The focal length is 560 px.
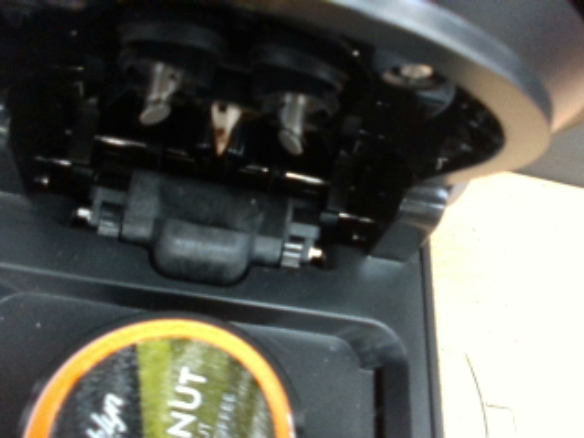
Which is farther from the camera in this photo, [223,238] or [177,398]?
[223,238]

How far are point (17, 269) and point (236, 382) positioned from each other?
54 mm

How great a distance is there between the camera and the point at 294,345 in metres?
0.137

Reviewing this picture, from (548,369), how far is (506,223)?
133 mm

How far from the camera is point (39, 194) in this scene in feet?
0.430

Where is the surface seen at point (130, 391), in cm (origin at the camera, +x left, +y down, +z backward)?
(3.2, 3.3, -10.7)

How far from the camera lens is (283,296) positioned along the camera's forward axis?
0.133 meters

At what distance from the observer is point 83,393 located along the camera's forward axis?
0.106 metres

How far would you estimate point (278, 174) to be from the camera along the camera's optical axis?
0.147 metres

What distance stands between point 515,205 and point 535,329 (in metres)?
0.122

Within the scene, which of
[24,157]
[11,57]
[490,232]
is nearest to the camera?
[11,57]

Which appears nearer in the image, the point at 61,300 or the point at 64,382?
the point at 64,382

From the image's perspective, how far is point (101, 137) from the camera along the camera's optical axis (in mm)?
139

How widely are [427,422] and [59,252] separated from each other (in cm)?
9.0

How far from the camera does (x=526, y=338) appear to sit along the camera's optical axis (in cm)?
46.0

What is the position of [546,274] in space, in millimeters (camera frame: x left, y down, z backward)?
(-217, 50, -498)

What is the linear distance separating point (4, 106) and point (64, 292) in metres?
0.043

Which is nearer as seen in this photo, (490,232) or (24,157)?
(24,157)

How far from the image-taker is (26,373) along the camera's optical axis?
0.120 meters

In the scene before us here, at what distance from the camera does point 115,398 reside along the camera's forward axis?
106 mm

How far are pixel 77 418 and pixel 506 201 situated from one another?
1.602ft

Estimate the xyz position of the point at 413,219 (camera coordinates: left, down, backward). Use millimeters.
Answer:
(-26, 0, -130)

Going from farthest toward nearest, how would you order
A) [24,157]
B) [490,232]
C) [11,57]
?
1. [490,232]
2. [24,157]
3. [11,57]
